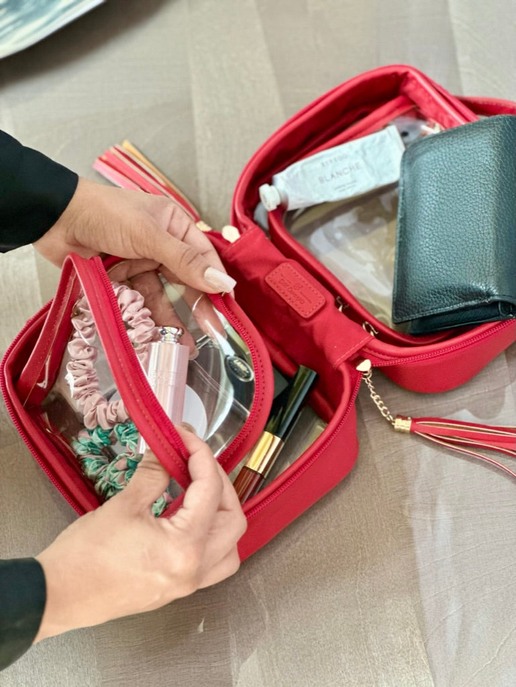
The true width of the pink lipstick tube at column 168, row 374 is 0.8 in.
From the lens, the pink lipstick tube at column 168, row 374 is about 18.0 in away.
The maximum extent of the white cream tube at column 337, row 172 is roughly 3.9 in.
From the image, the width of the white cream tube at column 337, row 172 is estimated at 1.4 in.
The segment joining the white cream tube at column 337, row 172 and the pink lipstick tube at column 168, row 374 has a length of 7.9 in.
